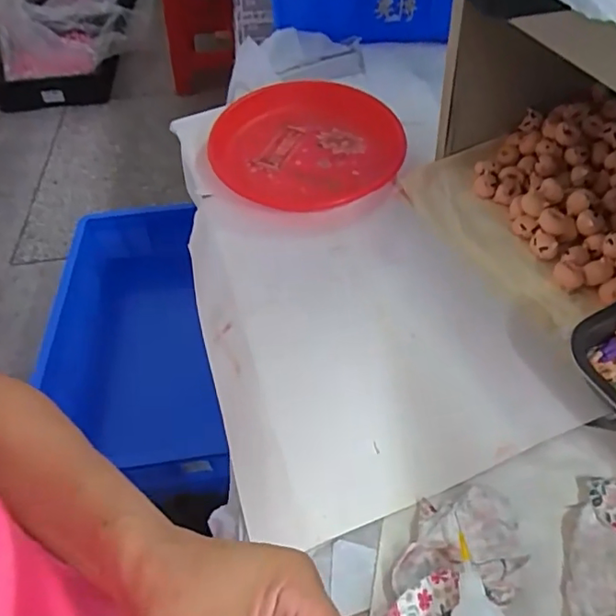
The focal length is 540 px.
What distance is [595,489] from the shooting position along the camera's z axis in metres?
0.40

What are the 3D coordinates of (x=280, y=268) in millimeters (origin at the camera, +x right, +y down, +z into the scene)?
(-28, -43, 585)

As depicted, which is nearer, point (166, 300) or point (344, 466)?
point (344, 466)

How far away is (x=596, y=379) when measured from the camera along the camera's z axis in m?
0.42

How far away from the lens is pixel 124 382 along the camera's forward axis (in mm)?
1206

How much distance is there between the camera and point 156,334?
3.936 ft

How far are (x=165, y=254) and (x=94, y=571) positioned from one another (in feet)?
3.38

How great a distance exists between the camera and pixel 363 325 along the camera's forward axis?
0.56 metres

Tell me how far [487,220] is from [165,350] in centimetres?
80.5

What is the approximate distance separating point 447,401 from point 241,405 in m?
0.20

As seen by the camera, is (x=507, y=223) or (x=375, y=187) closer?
(x=507, y=223)

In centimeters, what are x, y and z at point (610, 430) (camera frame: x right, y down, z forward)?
(24.7, 10.0, 43.2)

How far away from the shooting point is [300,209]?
633 mm

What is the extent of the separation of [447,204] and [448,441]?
0.878ft

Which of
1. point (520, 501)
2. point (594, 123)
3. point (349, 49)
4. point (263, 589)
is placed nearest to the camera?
point (263, 589)

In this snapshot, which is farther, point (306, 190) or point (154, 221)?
point (154, 221)

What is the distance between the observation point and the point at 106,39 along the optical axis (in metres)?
2.43

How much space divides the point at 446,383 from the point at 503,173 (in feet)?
0.85

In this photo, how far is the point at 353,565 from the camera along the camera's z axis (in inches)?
15.43

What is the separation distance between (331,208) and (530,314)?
0.815ft

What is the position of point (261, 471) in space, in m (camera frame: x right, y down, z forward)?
(-0.042, 0.150, 0.513)

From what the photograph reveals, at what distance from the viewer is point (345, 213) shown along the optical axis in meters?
0.62

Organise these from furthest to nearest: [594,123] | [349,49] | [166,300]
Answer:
[166,300], [349,49], [594,123]
